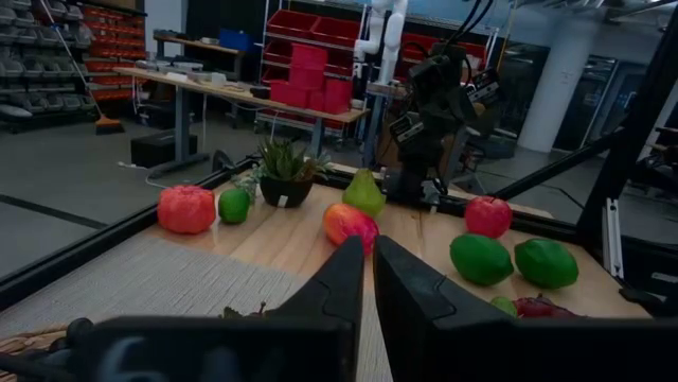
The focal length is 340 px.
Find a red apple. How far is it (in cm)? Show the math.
Pixel: (488, 215)
Endpoints: (465, 210), (509, 221)
Size in pixels = sqrt((509 - 465)^2 + (221 - 210)^2) = 45 px
Actual size: about 7.8 cm
Depth = focal length * actual size / size in pixels = 340 * 7.8 / 45 = 58.9 cm
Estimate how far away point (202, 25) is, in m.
3.903
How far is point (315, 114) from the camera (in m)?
2.182
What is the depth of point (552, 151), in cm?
462.6
